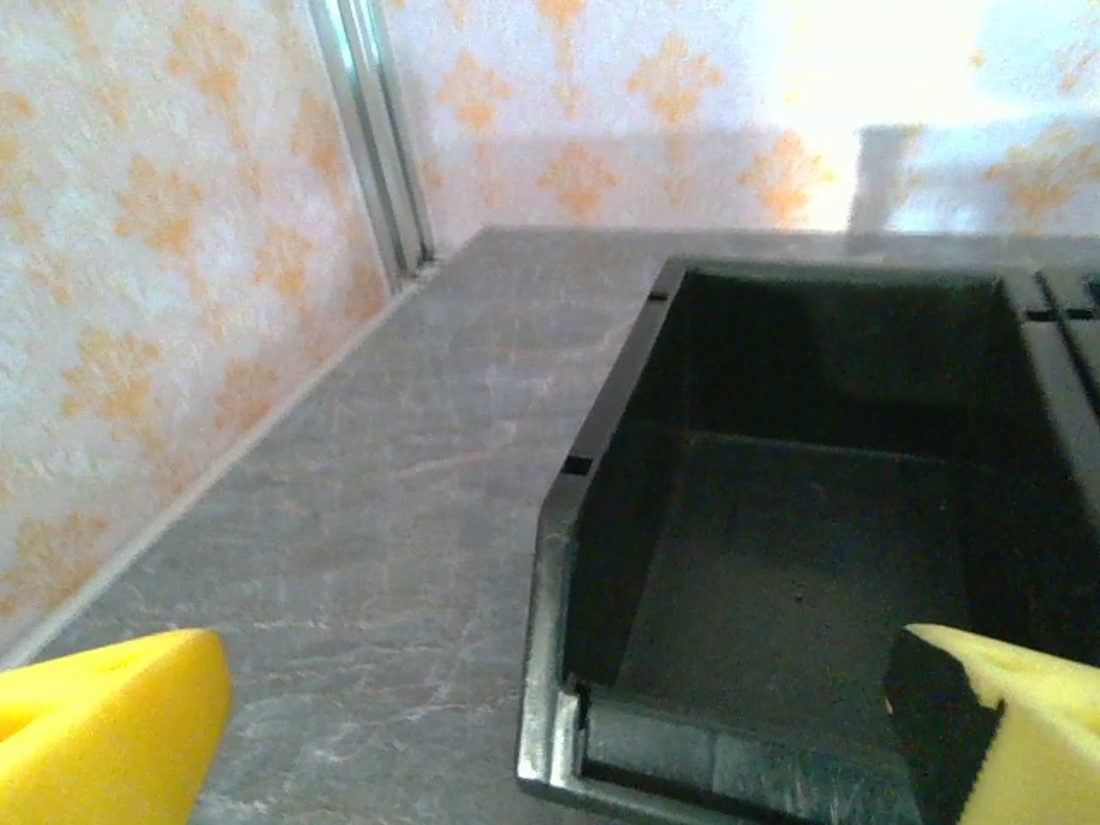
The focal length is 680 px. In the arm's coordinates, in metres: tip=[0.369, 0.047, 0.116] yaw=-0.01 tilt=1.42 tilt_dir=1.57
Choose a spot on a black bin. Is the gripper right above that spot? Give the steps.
Black bin: pixel (559, 585)
Where the gripper would land: below the picture
Error right in the picture: about -0.001 m
Error up in the picture: about 0.047 m
Picture right, in the arm's axes = (cos(yaw), sin(yaw)) = (cos(-0.01), sin(-0.01)) = (1.000, -0.010)
Picture up, in the arm's axes = (-sin(yaw), cos(yaw)) = (0.010, 1.000)
Move = error right * picture right + error up * picture up = -0.001 * (1.000, -0.010) + 0.047 * (0.010, 1.000) = (-0.001, 0.047) m
Target = tip + move = (0.369, 0.047) + (-0.001, 0.047) = (0.368, 0.094) m
Length of the move = sqrt((-0.001)^2 + 0.047^2) = 0.047 m
Lined up (within 0.02 m)? 0.047 >= 0.02, so no
